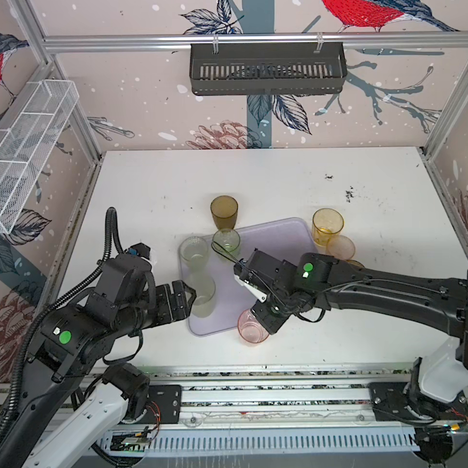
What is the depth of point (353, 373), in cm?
80.5
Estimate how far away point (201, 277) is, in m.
0.820
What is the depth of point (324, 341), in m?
0.832
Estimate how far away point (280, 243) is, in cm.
98.4
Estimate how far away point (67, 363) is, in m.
0.432
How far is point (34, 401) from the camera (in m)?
0.416
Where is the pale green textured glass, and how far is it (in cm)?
(195, 250), 93.0 cm
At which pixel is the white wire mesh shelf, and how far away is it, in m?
(2, 188), 0.736 m
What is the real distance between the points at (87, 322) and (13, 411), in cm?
11.6
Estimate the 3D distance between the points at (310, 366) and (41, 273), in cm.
74.4
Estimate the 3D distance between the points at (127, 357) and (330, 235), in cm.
58.2
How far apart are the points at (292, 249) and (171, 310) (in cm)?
47.4
